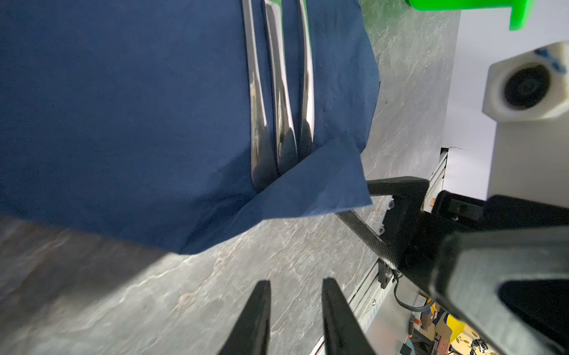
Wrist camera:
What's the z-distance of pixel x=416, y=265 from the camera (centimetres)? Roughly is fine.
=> Approx. 15 centimetres.
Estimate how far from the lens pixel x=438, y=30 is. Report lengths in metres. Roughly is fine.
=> Approx. 0.31 metres.
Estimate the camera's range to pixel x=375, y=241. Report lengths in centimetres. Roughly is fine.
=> Approx. 15 centimetres.
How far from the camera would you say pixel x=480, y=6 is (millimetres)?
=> Approx. 179 millimetres.
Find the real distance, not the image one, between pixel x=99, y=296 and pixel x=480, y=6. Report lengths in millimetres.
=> Approx. 327 millimetres.
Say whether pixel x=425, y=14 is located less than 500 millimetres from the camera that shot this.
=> Yes.
